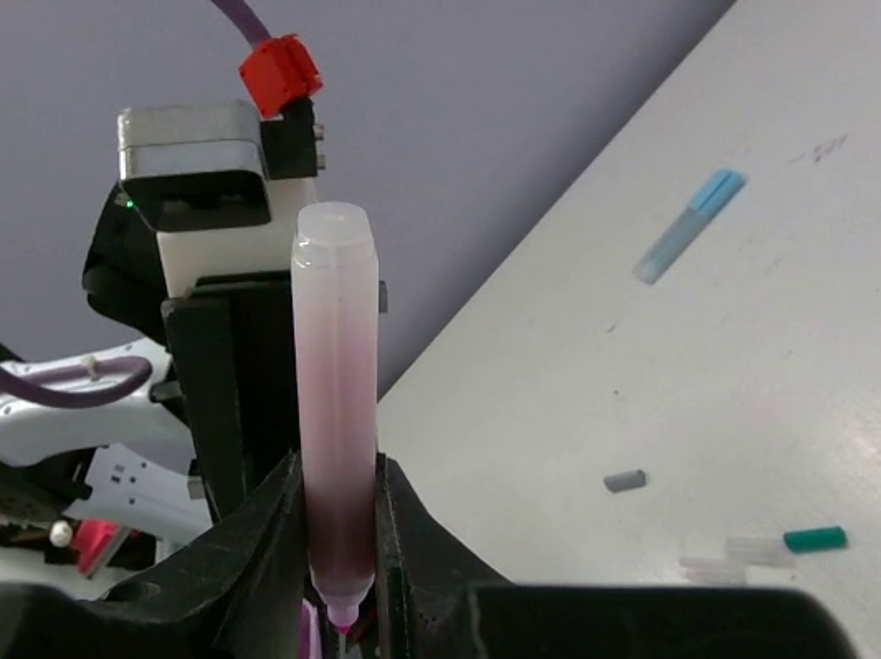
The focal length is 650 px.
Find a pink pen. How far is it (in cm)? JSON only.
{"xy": [336, 260], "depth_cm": 10.4}
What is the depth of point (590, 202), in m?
0.719
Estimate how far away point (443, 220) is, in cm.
80.6
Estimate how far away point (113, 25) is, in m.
0.618
